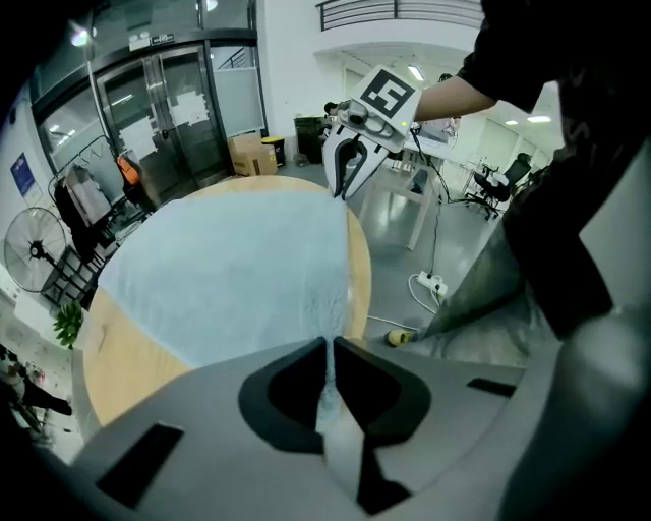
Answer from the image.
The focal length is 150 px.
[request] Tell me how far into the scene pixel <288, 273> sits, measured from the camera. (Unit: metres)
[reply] 0.144 m
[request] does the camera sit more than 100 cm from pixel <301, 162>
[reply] yes
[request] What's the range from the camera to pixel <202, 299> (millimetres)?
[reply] 136 mm
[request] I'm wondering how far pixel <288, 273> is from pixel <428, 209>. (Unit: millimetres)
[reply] 2057 mm
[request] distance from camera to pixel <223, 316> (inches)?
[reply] 5.1 in
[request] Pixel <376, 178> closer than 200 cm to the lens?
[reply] yes
